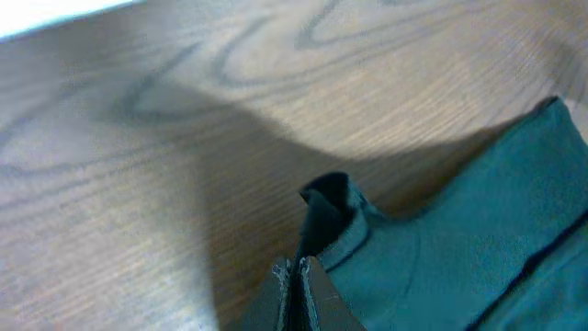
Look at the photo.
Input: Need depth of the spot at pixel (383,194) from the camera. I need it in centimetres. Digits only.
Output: 32.8
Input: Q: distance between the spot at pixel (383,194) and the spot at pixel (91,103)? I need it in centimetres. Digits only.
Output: 30.1
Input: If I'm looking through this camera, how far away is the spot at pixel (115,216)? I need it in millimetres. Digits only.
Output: 256
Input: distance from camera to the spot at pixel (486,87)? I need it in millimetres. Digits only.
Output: 399
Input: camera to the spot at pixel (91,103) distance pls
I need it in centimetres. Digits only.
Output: 26.9
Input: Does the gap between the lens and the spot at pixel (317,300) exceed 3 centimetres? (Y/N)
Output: Y.
